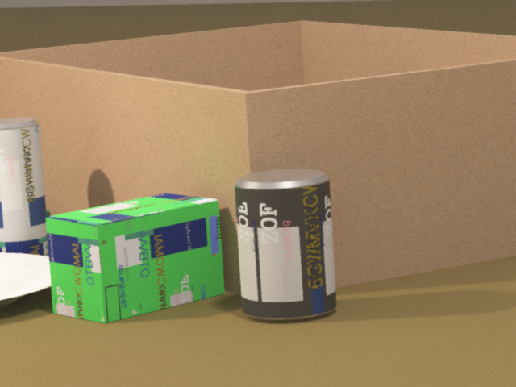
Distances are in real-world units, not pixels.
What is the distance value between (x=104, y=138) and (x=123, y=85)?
0.074 m

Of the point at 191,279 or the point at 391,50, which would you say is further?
the point at 391,50

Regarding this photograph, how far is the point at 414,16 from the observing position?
4.467 metres

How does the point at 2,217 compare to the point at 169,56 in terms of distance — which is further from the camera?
the point at 169,56

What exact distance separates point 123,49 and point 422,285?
65.5cm

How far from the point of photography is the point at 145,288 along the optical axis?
162.8 centimetres

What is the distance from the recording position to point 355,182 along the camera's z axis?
5.518 feet

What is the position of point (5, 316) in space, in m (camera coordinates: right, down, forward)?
(-0.206, 0.100, 1.654)

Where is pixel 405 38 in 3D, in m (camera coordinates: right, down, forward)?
(0.155, -0.162, 2.129)

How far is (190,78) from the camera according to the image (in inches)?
88.99

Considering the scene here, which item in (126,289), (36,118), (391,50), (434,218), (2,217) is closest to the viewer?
(126,289)

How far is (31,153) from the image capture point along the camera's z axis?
6.023ft

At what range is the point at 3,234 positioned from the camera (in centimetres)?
184.1

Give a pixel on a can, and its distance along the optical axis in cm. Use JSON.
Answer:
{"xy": [285, 245], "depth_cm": 155.1}

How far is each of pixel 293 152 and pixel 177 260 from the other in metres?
0.128

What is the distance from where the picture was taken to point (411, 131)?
5.588ft

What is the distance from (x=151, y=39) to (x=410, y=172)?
598mm

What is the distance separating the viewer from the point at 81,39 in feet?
14.453
